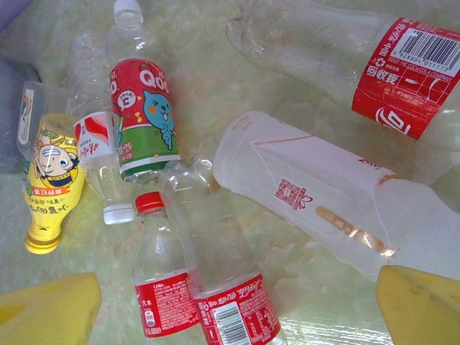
The white bottle at [376, 218] and the red cap at [149, 201] differ in distance from the gripper's fingertips, and the farther object is the red cap.
For the red label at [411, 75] and the red-and-green cartoon-labelled bottle at [146, 139], the object closer to the fingertips of the gripper is the red label.
